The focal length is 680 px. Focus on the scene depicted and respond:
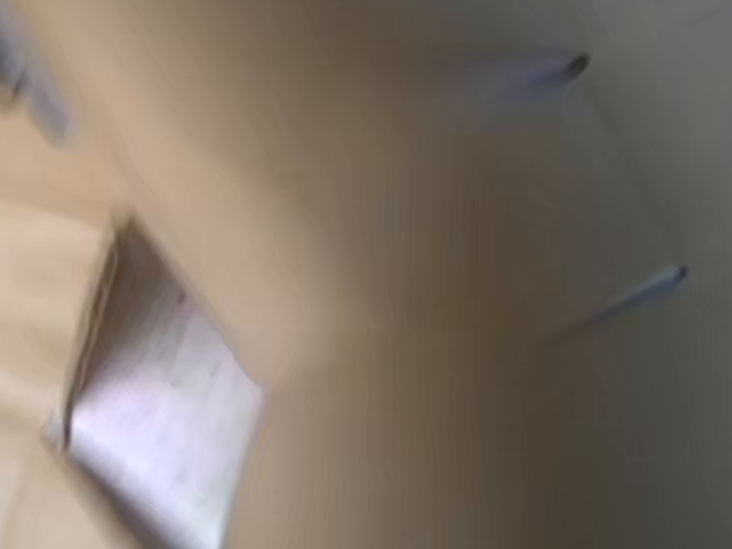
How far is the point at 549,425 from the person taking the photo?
0.167 m

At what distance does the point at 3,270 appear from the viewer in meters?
0.160

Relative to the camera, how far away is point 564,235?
0.172 metres

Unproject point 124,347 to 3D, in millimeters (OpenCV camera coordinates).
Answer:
(-60, 18, 162)

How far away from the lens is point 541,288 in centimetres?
17.0

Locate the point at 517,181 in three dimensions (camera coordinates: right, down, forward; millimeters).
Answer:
(33, -21, 172)

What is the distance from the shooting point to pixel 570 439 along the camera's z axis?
0.550 feet

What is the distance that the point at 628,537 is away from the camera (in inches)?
6.60

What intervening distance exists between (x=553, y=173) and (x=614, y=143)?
0.049ft

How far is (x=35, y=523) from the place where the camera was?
15.6cm

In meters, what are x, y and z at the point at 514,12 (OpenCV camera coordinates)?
(0.034, -0.060, 0.175)

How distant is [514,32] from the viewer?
17.5cm

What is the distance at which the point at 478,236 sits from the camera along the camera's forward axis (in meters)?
0.169
